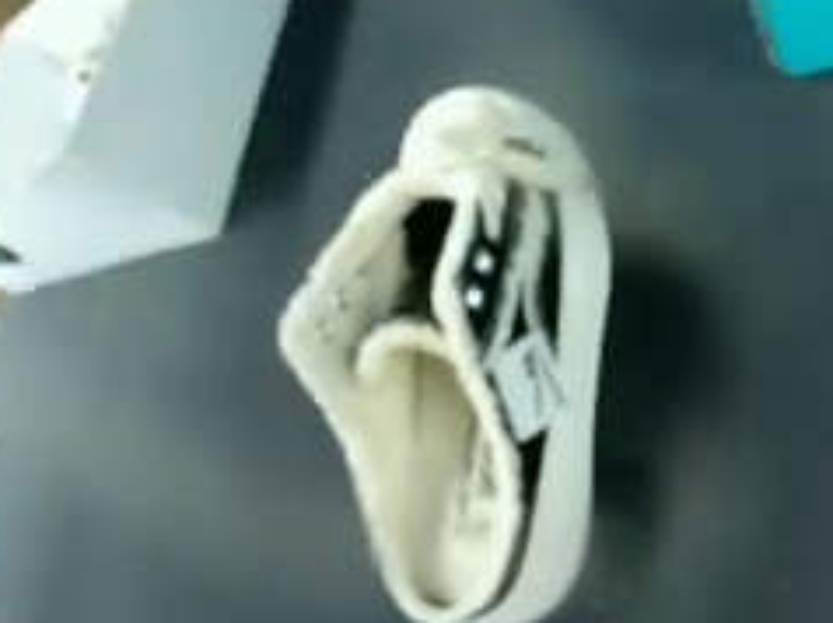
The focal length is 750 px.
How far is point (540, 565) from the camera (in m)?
0.275
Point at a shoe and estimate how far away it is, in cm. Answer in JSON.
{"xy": [442, 323], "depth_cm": 24.9}
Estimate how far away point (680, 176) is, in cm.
30.5
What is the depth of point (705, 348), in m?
0.279
